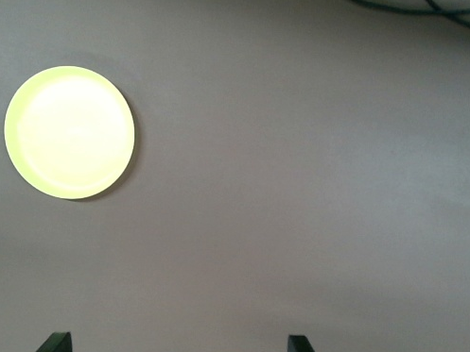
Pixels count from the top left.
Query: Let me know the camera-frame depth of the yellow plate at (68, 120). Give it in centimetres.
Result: Approximately 52.5 centimetres
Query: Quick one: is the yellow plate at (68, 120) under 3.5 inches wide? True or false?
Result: False
